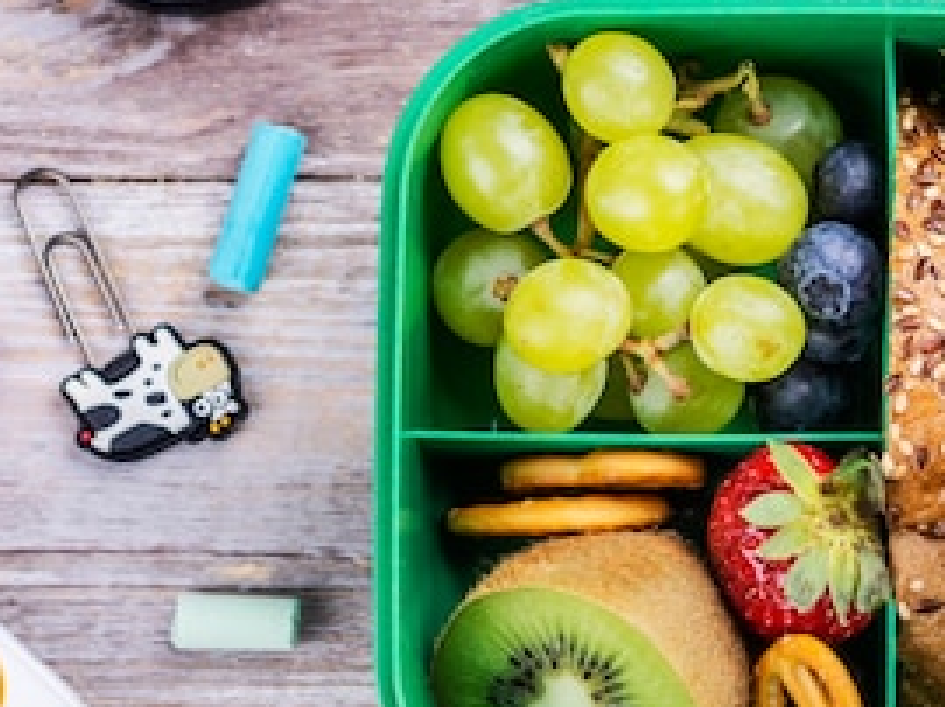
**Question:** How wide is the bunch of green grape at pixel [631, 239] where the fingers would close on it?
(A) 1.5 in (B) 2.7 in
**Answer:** B

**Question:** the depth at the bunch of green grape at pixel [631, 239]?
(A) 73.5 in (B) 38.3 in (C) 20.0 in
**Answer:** C

